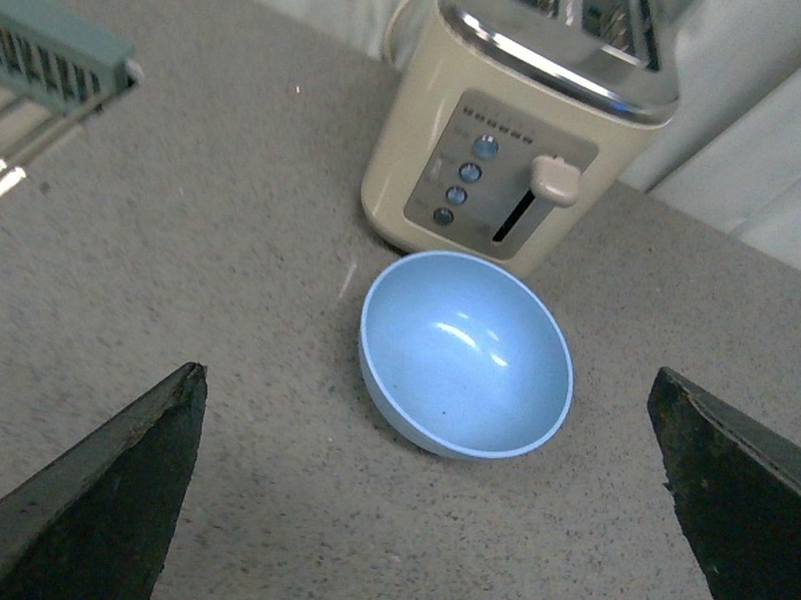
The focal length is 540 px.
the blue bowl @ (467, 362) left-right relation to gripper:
right
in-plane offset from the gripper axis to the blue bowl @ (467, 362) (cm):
right by 5.5 / down by 16.2
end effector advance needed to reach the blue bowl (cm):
21.3
